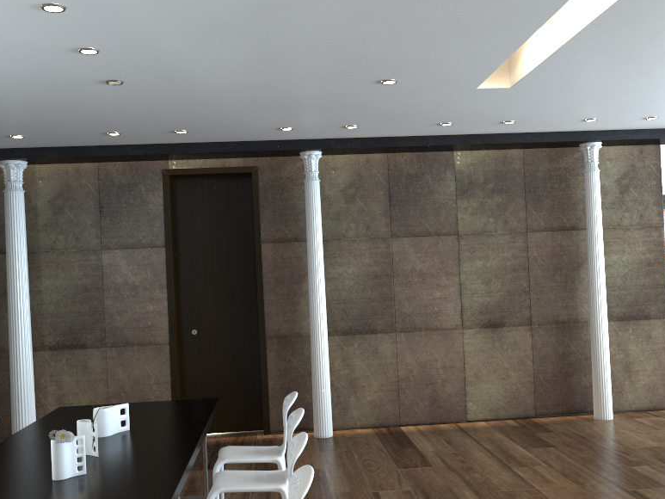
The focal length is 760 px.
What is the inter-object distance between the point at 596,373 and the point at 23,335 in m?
5.81

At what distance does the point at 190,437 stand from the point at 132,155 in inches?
153

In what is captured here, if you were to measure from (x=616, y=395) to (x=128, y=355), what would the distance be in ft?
17.1

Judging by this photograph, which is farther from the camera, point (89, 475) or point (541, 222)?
point (541, 222)

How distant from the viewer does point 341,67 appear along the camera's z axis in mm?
5079

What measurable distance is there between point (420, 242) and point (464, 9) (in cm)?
422

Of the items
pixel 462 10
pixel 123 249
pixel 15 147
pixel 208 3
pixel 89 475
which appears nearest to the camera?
pixel 89 475

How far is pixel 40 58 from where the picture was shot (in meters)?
4.61

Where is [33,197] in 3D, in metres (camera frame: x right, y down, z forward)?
(-3.04, -0.53, 7.83)

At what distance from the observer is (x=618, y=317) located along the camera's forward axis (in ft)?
27.0

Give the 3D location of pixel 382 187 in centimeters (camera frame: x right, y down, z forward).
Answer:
(53, -65, 810)

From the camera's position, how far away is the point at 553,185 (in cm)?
824

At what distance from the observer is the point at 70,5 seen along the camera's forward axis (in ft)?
12.4

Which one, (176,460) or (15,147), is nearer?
(176,460)

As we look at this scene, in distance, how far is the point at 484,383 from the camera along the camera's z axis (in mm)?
8098

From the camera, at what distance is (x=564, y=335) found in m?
8.18

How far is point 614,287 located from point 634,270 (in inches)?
11.4

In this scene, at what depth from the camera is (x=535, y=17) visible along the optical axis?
167 inches

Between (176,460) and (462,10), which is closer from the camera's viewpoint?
(176,460)

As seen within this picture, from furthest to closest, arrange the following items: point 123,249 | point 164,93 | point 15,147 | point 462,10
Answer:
1. point 123,249
2. point 15,147
3. point 164,93
4. point 462,10

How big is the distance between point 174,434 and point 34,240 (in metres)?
4.13

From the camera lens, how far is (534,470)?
6035mm

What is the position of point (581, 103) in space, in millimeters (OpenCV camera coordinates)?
(2121, -1242, 6525)
